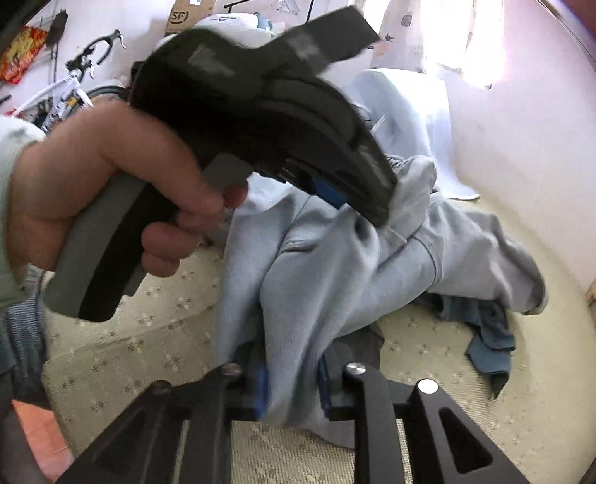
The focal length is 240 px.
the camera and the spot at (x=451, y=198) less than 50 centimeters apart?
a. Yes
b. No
b
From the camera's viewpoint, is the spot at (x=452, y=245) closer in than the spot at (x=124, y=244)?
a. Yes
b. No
b
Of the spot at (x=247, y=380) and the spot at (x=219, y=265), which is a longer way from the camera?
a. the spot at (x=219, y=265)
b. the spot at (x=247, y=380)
a
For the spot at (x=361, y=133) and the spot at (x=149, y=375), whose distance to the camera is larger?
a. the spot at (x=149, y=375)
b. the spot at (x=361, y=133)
a
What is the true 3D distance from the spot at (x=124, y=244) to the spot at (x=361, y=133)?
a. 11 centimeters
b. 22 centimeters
a
